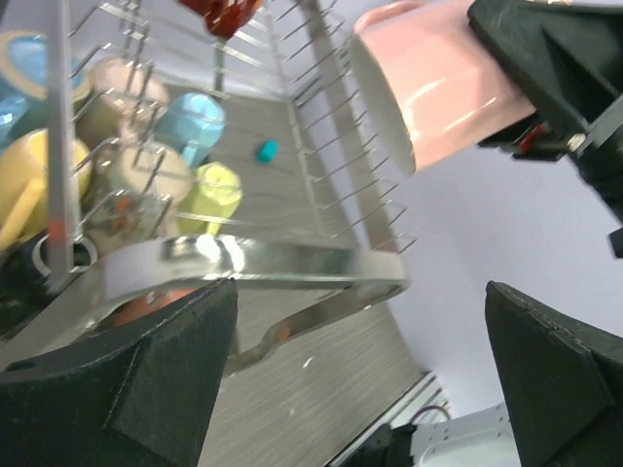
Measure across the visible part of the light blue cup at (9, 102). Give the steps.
Real size ≈ 10.9 cm
Opposite edges: (9, 32), (9, 144)
Size in pixels = 144 − 32 = 112 px
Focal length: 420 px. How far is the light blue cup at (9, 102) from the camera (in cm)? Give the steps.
Depth = focal length × real size ÷ size in pixels = 420 × 10.9 ÷ 112 = 40.9 cm
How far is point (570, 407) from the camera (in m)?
0.087
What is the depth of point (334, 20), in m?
0.845
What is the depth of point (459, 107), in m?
0.202
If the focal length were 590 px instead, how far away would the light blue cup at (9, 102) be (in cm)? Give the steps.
Depth = focal length × real size ÷ size in pixels = 590 × 10.9 ÷ 112 = 57.4 cm
